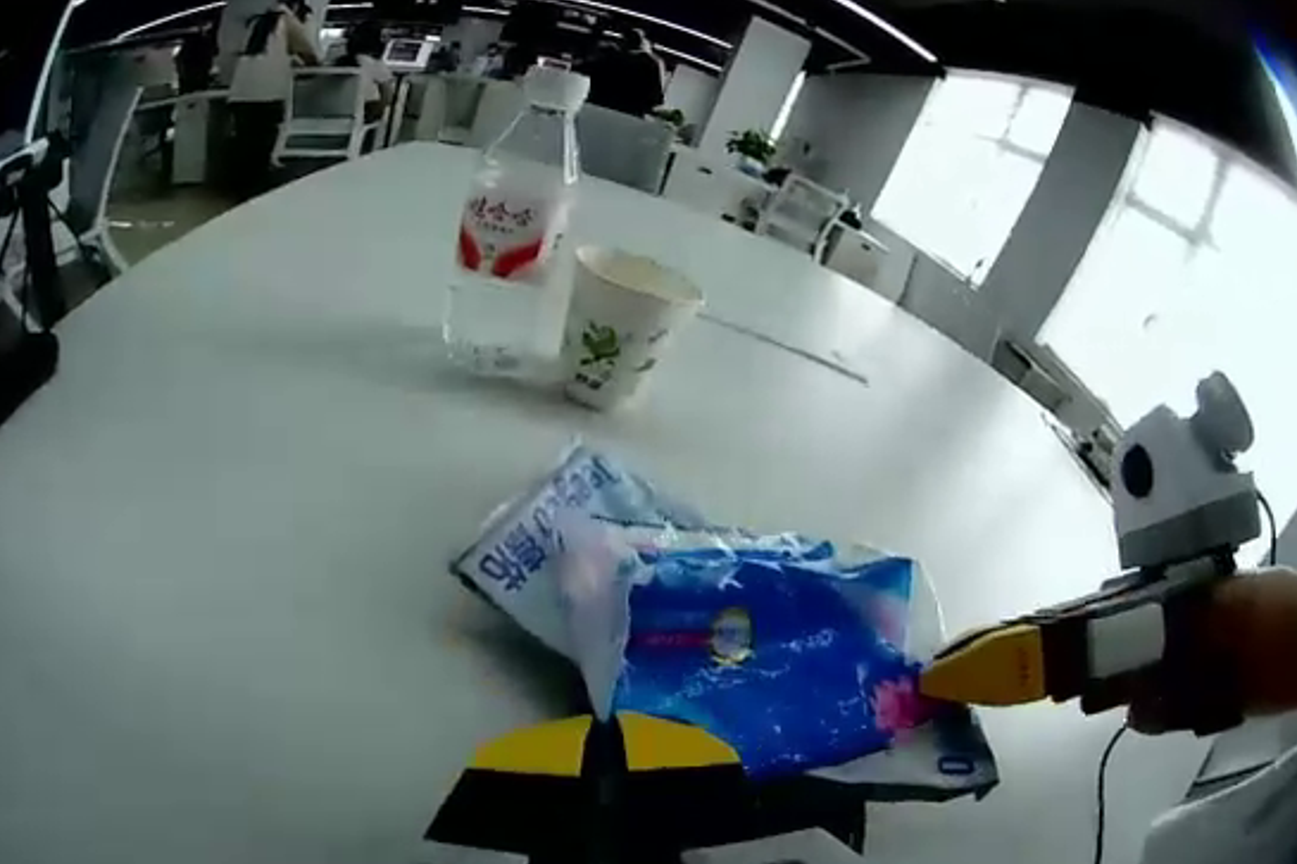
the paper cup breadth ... 5.6 centimetres
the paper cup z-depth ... 23.6 centimetres
